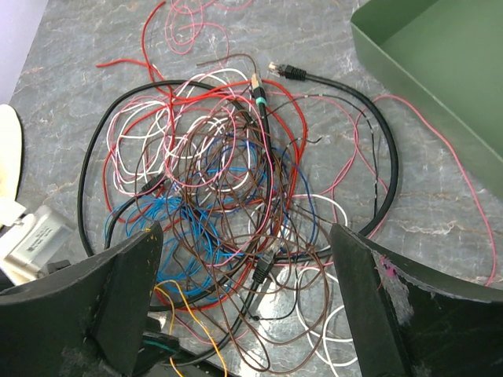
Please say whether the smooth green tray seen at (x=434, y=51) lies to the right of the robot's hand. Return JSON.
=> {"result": true}
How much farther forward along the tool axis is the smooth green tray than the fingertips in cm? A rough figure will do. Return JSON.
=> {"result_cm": 20}
